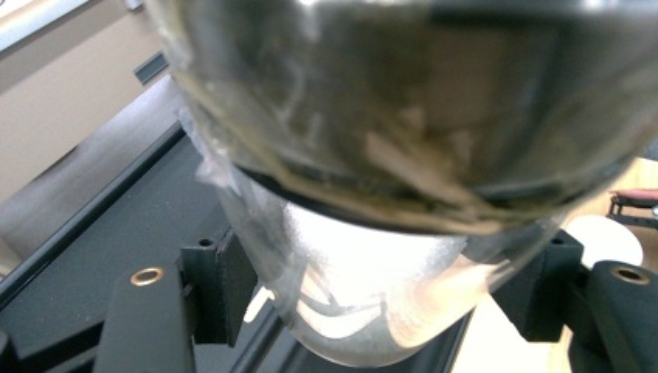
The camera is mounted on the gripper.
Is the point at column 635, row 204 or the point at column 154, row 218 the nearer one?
the point at column 635, row 204
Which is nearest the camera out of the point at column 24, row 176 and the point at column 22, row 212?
the point at column 24, row 176
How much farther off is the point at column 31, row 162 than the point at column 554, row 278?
1.16 metres
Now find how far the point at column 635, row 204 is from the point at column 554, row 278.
0.55 metres
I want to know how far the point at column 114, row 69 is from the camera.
1.37 metres
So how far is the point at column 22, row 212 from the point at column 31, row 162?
0.49 metres
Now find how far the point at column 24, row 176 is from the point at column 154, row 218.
0.46 metres
